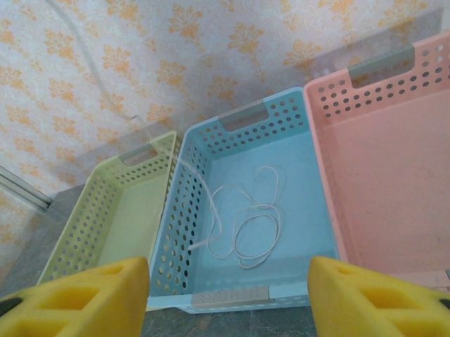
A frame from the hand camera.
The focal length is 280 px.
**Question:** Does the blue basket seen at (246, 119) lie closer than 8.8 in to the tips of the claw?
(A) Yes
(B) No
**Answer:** B

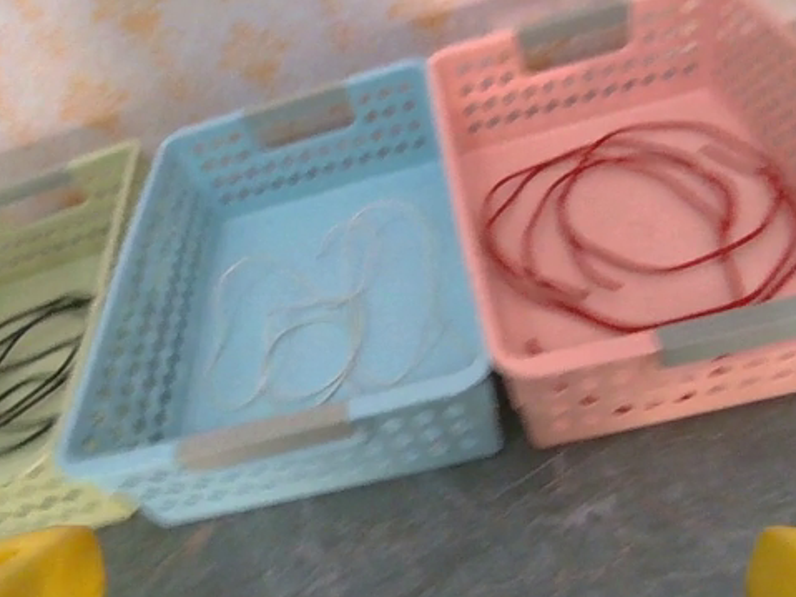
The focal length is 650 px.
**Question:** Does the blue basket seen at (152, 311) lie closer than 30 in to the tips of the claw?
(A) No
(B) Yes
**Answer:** B

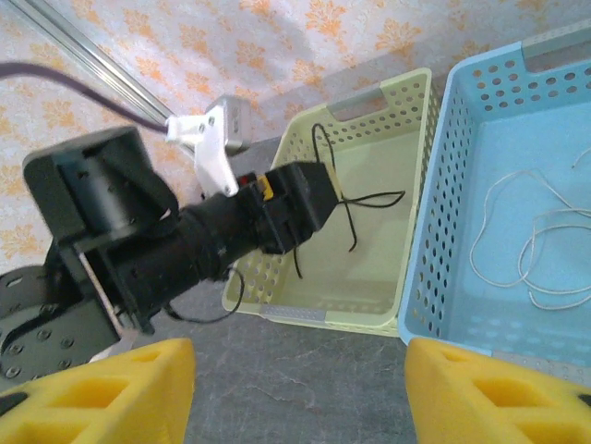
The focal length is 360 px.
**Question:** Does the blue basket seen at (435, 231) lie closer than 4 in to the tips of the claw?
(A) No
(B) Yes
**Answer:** A

